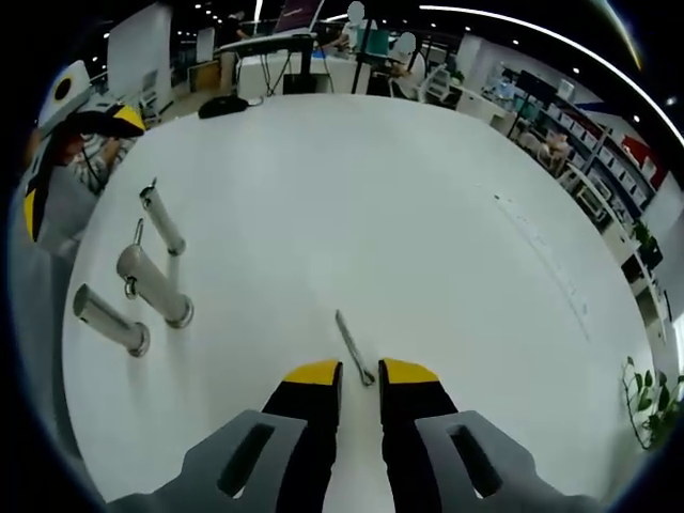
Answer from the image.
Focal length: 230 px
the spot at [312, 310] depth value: 144 millimetres
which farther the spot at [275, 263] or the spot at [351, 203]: the spot at [351, 203]
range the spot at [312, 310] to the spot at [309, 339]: 20 millimetres
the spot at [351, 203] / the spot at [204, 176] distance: 176 millimetres
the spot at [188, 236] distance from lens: 159 millimetres
